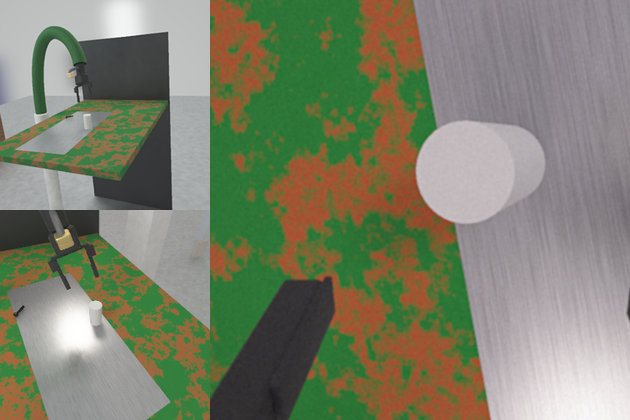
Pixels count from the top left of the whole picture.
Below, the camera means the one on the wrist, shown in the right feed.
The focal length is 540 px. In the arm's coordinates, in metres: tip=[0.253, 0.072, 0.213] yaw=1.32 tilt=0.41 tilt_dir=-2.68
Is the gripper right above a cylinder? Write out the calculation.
Cylinder: pixel (478, 169)
Spot straight below the gripper: (558, 214)
Error right in the image ≈ -0.020 m
Error up in the image ≈ 0.026 m
Image right, in the arm's axes = (cos(yaw), sin(yaw)) = (cos(1.32), sin(1.32)) = (0.248, 0.969)
Image up, in the arm's axes = (-sin(yaw), cos(yaw)) = (-0.969, 0.248)
Move = error right × image right + error up × image up = -0.020 × (0.248, 0.969) + 0.026 × (-0.969, 0.248) = (-0.030, -0.013) m
Target = tip + move = (0.253, 0.072) + (-0.030, -0.013) = (0.223, 0.059) m
Length of the move = √((-0.030)² + (-0.013)²) = 0.033 m
Lined up (within 0.02 m)? 0.033 ≥ 0.02, so no
